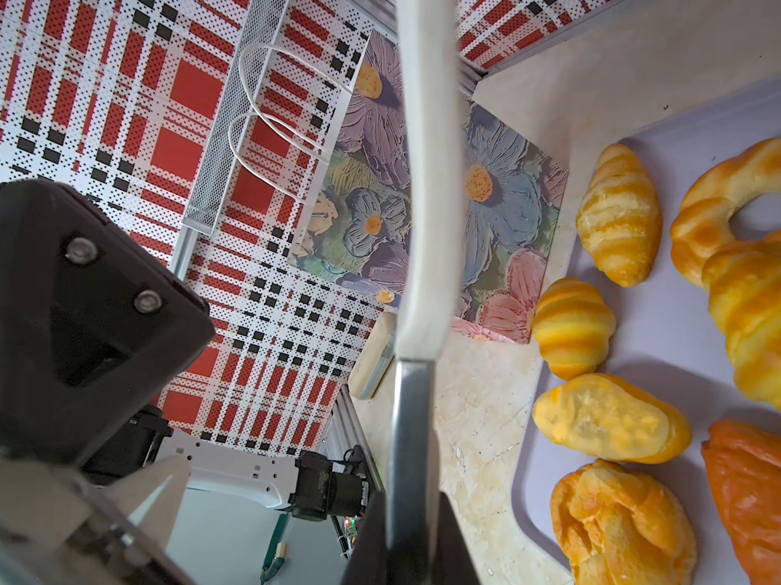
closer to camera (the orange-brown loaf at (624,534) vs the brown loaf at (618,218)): The orange-brown loaf.
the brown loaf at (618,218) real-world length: 9.5 cm.
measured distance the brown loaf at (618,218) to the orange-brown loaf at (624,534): 22.8 cm.
